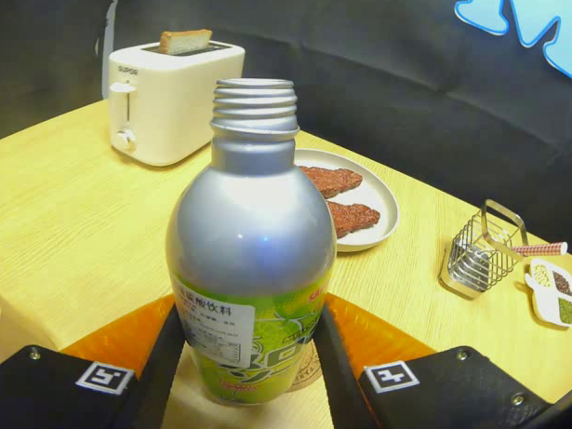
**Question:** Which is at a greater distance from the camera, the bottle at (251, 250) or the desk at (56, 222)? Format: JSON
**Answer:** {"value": "desk"}

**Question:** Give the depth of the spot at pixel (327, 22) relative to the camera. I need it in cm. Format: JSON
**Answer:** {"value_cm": 46.9}

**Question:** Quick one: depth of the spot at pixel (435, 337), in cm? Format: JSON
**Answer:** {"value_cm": 28.5}

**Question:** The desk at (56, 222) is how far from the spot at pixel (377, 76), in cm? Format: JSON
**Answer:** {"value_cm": 58.7}

